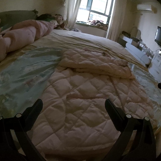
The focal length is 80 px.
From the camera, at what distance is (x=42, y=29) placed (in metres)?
0.704

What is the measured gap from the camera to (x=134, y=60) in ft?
2.701

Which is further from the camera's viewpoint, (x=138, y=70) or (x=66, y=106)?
(x=138, y=70)

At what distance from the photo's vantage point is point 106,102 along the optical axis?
106 millimetres

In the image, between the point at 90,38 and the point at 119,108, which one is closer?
the point at 119,108

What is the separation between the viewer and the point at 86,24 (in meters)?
2.198

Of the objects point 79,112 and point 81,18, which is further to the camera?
point 81,18

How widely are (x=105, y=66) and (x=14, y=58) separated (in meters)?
0.630

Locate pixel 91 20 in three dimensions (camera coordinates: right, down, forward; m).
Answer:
(0.512, -2.392, 2.357)

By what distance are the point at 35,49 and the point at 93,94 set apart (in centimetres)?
57.3

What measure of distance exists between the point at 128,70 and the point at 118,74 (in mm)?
88

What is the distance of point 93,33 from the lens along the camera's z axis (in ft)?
7.912

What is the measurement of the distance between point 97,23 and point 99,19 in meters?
0.614

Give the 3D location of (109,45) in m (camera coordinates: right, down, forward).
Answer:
(0.442, -0.521, 1.012)

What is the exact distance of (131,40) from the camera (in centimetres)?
165.2

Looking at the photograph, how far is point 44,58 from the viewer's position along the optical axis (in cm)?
46.5

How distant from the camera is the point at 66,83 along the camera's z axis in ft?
0.918
